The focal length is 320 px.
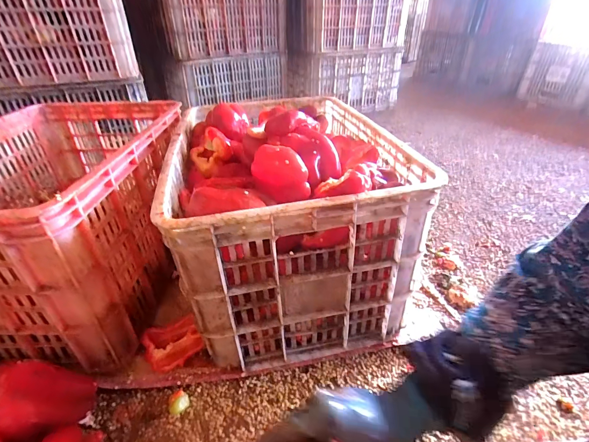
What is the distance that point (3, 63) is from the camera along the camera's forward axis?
0.876 m

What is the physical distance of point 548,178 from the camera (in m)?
1.045

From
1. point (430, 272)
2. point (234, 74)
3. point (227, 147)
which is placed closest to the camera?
point (227, 147)

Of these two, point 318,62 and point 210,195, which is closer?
point 210,195

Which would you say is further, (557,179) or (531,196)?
(557,179)

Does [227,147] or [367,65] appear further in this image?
[367,65]

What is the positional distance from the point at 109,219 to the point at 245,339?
0.266 metres

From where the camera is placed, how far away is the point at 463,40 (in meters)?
2.156

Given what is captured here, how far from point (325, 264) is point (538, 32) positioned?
2347 mm

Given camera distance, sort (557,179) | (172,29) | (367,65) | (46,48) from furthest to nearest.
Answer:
(367,65) → (172,29) → (557,179) → (46,48)

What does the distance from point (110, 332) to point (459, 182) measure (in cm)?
101.5

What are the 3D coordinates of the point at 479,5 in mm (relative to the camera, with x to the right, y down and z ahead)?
(1180, -1379, 2036)

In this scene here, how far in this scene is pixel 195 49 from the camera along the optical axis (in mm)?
1293

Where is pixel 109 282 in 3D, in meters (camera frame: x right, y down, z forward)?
(-0.266, 0.088, 0.457)

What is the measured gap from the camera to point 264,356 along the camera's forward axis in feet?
1.632

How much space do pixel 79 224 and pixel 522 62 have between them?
2.408m

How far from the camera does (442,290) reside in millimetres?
635

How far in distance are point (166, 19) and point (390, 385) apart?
1382 millimetres

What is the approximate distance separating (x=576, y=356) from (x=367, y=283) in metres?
0.228

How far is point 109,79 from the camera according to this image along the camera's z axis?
972 mm

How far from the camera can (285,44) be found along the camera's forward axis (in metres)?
1.541

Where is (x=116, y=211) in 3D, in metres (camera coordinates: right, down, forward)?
(-0.274, -0.015, 0.491)

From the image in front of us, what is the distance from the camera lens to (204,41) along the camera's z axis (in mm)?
1305
